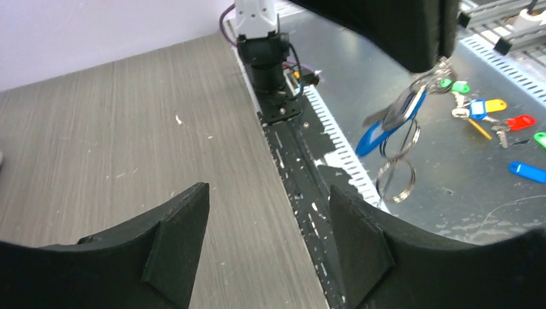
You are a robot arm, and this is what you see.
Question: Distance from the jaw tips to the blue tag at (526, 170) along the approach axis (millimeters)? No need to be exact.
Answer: approximately 159 millimeters

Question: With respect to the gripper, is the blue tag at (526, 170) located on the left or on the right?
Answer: right

